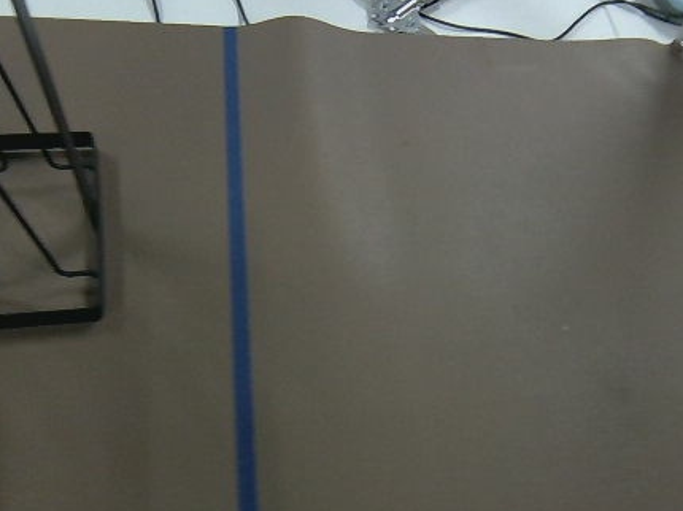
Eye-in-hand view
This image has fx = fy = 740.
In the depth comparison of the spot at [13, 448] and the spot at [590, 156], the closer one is the spot at [13, 448].
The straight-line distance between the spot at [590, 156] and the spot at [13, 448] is 41.9 cm.
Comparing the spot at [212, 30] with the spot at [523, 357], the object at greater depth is the spot at [212, 30].
